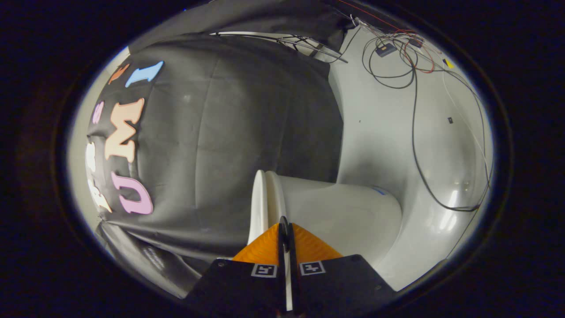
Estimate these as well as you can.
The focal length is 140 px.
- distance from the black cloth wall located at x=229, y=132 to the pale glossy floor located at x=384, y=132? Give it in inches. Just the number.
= 19.7
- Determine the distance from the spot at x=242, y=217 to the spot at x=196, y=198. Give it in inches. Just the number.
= 8.0
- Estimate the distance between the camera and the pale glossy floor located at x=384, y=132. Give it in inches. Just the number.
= 13.8
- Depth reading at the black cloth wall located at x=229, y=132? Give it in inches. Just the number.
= 17.6
